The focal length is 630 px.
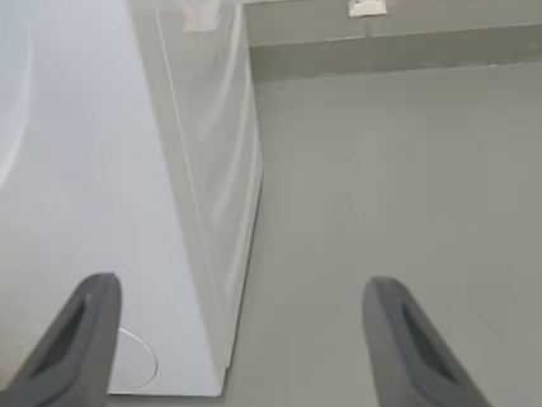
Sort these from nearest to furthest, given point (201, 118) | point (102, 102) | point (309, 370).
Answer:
point (102, 102), point (201, 118), point (309, 370)

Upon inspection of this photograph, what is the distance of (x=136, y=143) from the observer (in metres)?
0.395

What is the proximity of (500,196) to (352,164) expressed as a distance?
0.629ft

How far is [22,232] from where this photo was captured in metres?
0.449

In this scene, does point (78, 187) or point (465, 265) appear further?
point (465, 265)

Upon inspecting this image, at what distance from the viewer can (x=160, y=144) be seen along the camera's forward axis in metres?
0.397

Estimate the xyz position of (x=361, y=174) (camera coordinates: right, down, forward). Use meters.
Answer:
(0.119, -0.037, 0.832)

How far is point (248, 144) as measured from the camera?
0.727 meters

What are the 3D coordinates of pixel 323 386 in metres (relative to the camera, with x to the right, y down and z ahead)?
(0.047, 0.166, 0.571)

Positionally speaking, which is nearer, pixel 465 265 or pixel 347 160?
pixel 465 265

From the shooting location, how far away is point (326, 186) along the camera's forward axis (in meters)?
0.818

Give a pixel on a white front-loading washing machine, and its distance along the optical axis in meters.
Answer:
(46, 218), 0.440 meters

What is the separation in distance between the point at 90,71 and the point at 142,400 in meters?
0.335

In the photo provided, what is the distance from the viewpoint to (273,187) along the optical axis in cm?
83.3

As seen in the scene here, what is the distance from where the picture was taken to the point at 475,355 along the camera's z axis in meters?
0.579

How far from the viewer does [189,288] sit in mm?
468

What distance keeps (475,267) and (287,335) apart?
214mm

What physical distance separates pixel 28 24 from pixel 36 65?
0.026m
